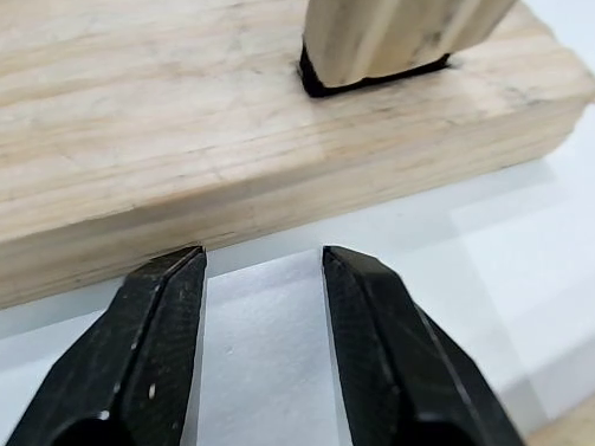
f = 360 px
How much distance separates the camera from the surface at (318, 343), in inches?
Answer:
3.6
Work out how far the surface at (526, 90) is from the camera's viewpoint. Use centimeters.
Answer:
9.9
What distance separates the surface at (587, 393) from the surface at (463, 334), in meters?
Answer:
0.029
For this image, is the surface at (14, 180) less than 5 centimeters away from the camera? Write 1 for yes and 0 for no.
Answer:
0
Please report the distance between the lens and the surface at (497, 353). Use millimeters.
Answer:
94
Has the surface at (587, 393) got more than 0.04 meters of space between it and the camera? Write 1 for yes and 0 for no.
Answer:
1
